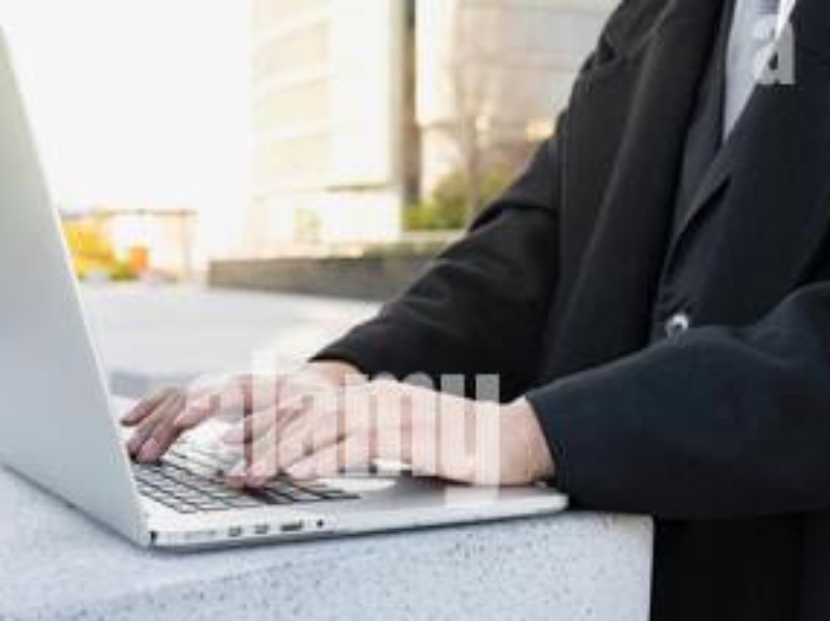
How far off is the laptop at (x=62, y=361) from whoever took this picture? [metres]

Estimated at 0.871 m.

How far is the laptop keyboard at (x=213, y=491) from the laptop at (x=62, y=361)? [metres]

Around 0.129 m.

